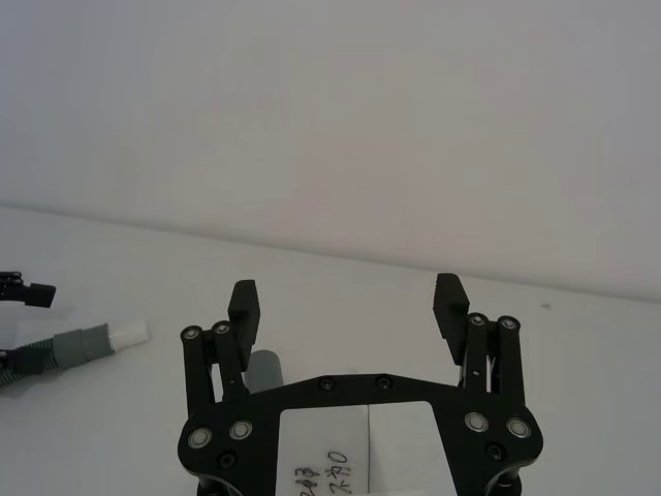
**Question:** Find the distance between the surface at (619, 391) and the camera. Report lengths in cm.
**Answer:** It's roughly 30.5 cm from the lens.

**Question:** Need depth of the surface at (303, 277) from the camera. Report lengths in cm.
**Answer:** Depth: 39.7 cm.

**Question:** Say the depth of the surface at (54, 308). Report lengths in cm.
**Answer:** 34.7 cm from the camera.

**Question:** Distance of the surface at (636, 345) relative to the surface at (157, 454)? Report lengths in cm.
**Answer:** Approximately 38.5 cm.

**Question:** What's the range from the camera to the surface at (636, 345)? Report lengths in cm.
**Answer:** 34.6 cm, roughly.

**Question:** Is the surface at (398, 155) located more distant from the camera compared to the surface at (157, 454)? Return a boolean.
**Answer:** true

**Question:** How far apart are the surface at (356, 194) and the surface at (303, 277) in real space, point to point? Report lengths in cm.
**Answer:** That's roughly 9.9 cm.

**Question:** Depth estimate for the surface at (356, 194), please. Report lengths in cm.
**Answer:** It's about 41.2 cm away.

